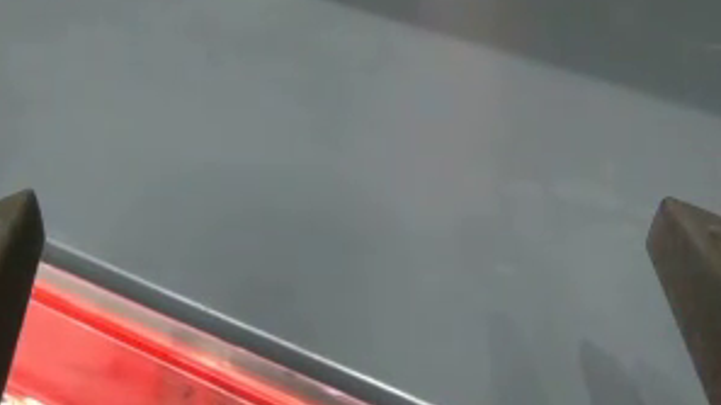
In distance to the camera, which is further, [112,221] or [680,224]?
[112,221]

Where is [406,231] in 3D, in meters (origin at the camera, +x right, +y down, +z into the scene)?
(0.010, 0.007, 0.192)

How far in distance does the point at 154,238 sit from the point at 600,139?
123mm

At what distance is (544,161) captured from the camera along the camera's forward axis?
0.709 feet

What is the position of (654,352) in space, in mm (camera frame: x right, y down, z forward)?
(61, 32, 173)

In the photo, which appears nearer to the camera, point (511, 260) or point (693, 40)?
point (511, 260)

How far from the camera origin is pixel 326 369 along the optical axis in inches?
6.50

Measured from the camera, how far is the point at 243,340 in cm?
16.8

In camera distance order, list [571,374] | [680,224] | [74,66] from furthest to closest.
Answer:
[74,66] > [571,374] > [680,224]

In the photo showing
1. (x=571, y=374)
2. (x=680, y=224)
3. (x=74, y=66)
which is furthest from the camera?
(x=74, y=66)

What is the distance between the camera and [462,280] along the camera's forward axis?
18.3cm

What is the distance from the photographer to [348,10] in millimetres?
262

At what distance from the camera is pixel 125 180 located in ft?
0.651

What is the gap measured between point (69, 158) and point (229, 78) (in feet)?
0.169

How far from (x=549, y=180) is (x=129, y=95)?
0.117 m

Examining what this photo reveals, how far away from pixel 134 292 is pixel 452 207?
79 mm

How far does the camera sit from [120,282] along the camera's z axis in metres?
0.178

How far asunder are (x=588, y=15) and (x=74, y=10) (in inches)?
6.51

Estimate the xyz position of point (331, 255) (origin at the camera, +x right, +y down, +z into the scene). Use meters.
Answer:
(-0.007, 0.013, 0.185)

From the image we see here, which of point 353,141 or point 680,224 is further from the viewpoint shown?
point 353,141

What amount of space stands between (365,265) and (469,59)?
3.65 inches

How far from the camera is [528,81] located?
0.796 feet

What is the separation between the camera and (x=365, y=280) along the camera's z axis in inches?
7.11
